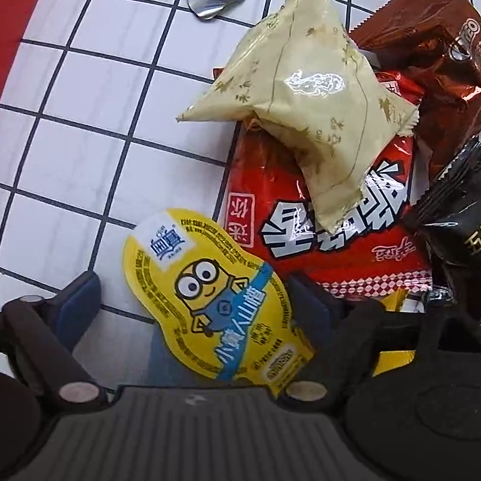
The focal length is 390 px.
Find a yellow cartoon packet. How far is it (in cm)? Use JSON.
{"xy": [219, 304], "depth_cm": 13.6}
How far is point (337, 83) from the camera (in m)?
0.11
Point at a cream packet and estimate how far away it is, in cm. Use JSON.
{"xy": [296, 77], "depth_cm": 10.7}
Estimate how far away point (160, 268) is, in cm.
14.1
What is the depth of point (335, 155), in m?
0.11
